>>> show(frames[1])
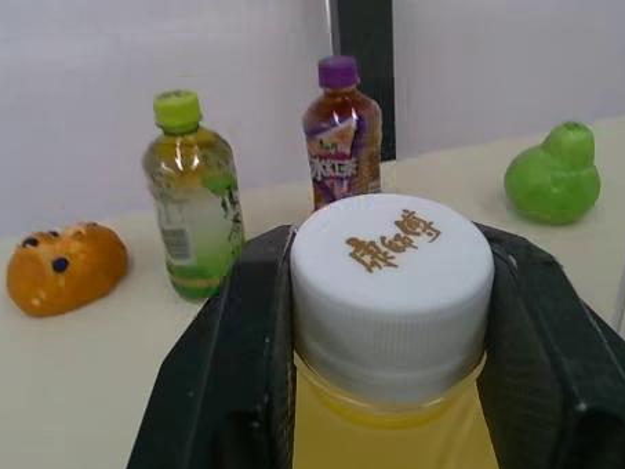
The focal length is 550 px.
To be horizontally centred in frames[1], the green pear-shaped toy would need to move left.
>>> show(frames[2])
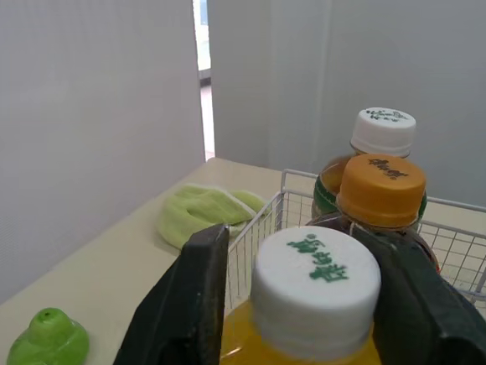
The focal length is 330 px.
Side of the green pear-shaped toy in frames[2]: left.
